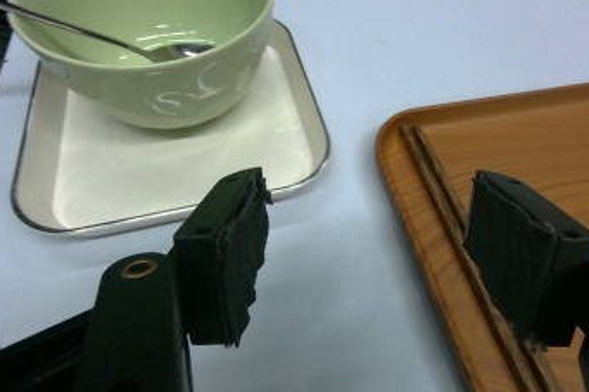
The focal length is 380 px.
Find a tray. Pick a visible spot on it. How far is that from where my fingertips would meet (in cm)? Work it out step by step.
Where the fingertips would meet: at (367, 206), depth ≈ 11.2 cm
Tray: at (113, 178), depth ≈ 19.3 cm
Forward = object depth − fingertip depth = 19.3 − 11.2 = 8.1 cm
Right of the fingertips ≈ -12.4 cm
Down from the fingertips ≈ -1.0 cm
Straight-line distance = √(forward² + right² + down²) = √(8.1² + (-12.4)² + (-1.0)²) = 14.8 cm
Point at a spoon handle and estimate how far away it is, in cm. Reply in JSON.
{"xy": [6, 7], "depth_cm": 16.1}
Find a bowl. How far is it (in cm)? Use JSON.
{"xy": [151, 11], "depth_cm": 22.8}
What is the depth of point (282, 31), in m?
0.25
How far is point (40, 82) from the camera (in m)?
0.21
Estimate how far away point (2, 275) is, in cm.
16.1
